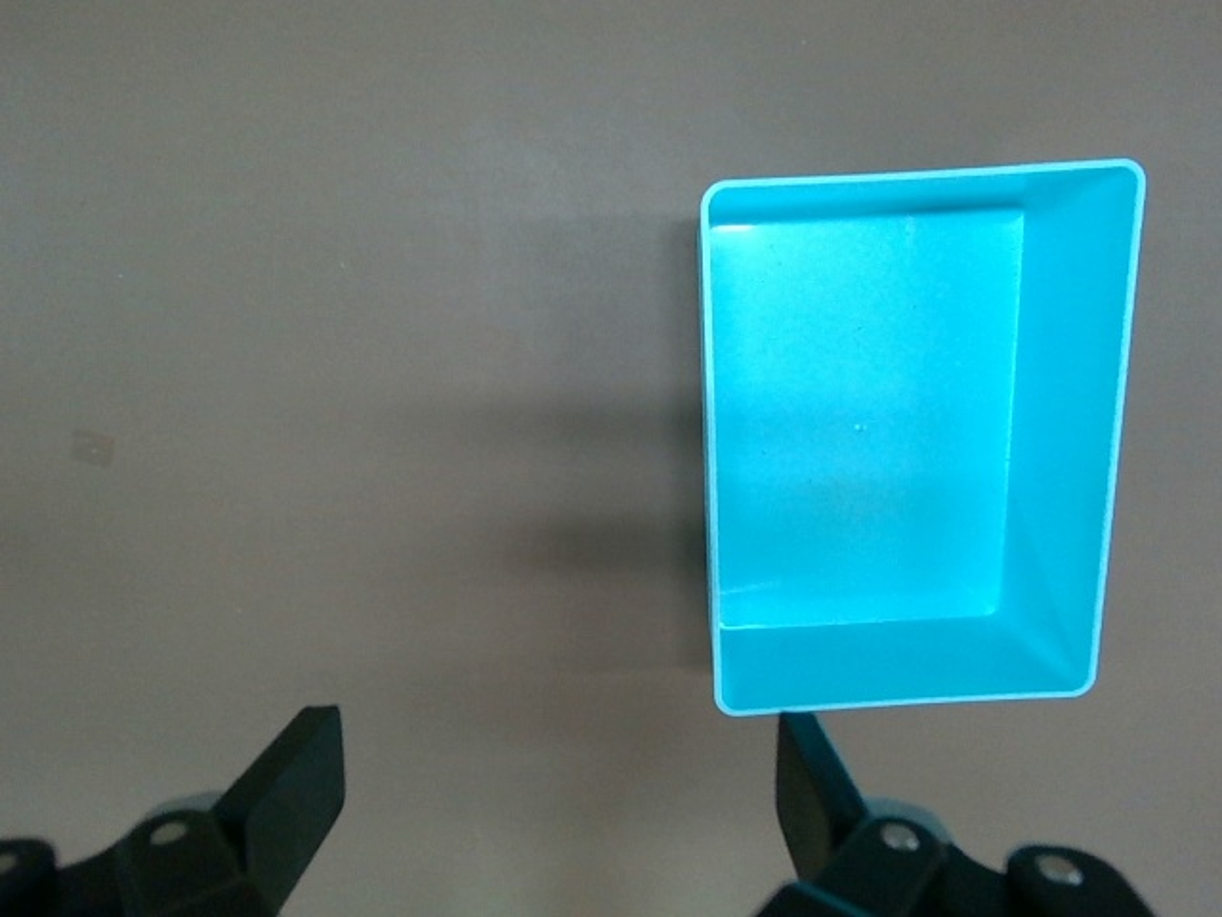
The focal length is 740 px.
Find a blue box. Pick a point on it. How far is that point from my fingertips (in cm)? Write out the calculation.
Where the fingertips would meet: at (567, 730), depth: about 16.4 cm
Blue box: at (919, 329), depth: about 51.3 cm
Forward = object depth - fingertip depth = 51.3 - 16.4 = 34.9 cm
Right of the fingertips: about 22.2 cm
Down from the fingertips: about -15.2 cm
Total distance = sqrt(forward^2 + right^2 + down^2) = sqrt(34.9^2 + 22.2^2 + (-15.2)^2) = 44.1 cm
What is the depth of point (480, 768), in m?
0.58
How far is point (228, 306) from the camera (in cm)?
50.5
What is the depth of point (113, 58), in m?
0.47
